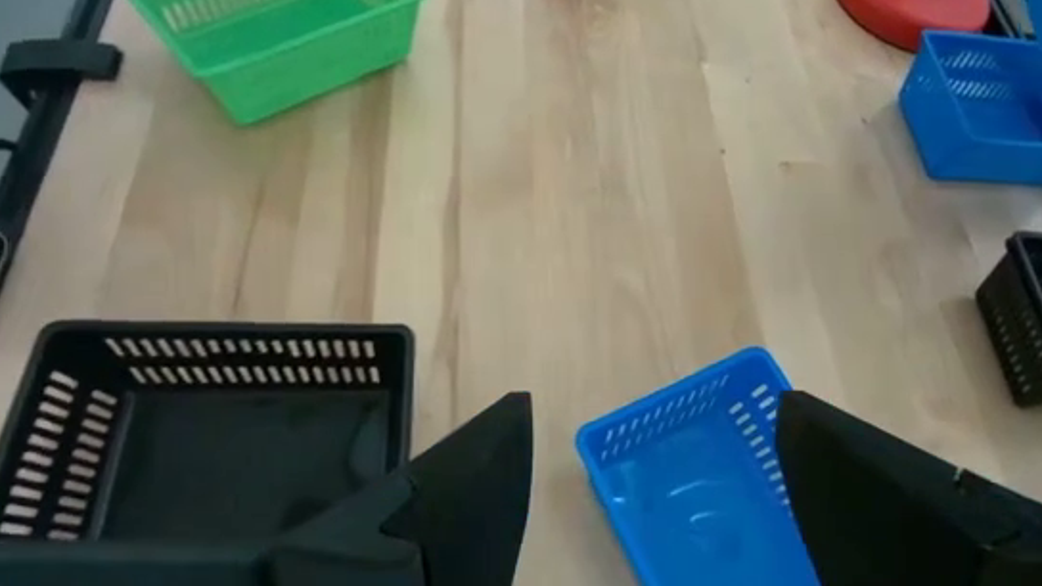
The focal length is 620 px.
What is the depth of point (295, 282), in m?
0.348
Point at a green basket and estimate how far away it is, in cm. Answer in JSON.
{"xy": [309, 39], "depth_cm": 36.1}
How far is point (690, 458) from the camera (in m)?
0.344
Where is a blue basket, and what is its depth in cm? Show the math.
Position in the image: (1016, 121)
Edge pixels: (1016, 183), (1024, 42)
Span in the image = √((1024 − 1016)² + (183 − 42)²) = 141 px
Physical span ≈ 11.6 cm
Depth = focal length × physical span ÷ span in the image = 620 × 11.6 ÷ 141 = 51.0 cm
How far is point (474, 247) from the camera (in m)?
0.380
